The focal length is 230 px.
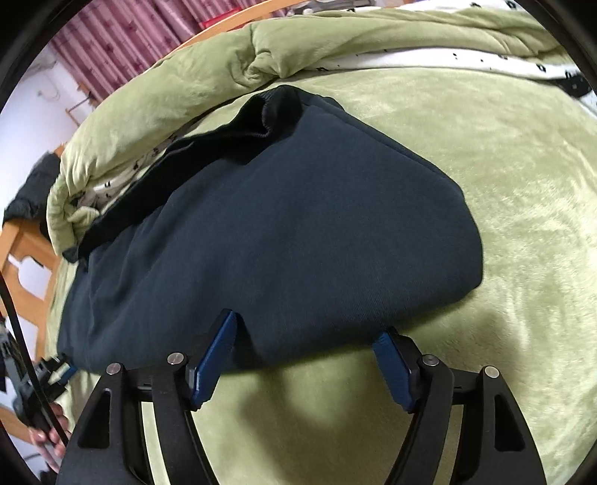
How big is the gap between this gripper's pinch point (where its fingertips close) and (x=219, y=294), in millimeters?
53

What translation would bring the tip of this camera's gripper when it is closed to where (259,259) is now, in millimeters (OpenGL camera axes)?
(-26, 33, -1)

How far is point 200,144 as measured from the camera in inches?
6.86

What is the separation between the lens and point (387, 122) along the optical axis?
0.635ft

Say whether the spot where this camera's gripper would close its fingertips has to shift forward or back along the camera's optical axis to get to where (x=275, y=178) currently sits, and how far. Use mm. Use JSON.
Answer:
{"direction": "forward", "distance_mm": 25}

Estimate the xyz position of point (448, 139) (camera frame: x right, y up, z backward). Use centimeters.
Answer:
(12.8, 10.1, -15.5)

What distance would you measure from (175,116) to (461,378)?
58.2cm

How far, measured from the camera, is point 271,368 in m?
0.122

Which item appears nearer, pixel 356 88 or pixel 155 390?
pixel 155 390

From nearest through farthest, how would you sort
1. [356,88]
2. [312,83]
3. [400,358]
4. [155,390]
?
[155,390] → [400,358] → [356,88] → [312,83]

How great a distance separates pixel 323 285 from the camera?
110 millimetres

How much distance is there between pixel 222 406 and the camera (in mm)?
117

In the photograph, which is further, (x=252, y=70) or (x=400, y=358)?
(x=252, y=70)

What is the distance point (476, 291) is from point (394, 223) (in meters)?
0.061

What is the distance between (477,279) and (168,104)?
576 millimetres

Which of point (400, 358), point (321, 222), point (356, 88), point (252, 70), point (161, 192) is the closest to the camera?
point (400, 358)

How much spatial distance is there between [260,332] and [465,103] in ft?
0.996

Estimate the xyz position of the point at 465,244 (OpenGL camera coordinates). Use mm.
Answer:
(79, 5, -92)

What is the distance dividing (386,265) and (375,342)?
0.036m

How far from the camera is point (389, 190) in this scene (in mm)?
118

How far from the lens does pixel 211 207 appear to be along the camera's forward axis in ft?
0.559

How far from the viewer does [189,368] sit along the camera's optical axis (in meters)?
0.067

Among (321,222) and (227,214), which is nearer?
(321,222)

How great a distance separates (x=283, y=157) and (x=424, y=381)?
16.3 cm

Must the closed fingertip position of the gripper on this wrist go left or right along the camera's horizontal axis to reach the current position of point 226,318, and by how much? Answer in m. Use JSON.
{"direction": "left", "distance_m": 0.038}

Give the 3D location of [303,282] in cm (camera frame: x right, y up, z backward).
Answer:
(0.0, -1.4, -11.5)

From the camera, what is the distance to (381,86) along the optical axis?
242 millimetres
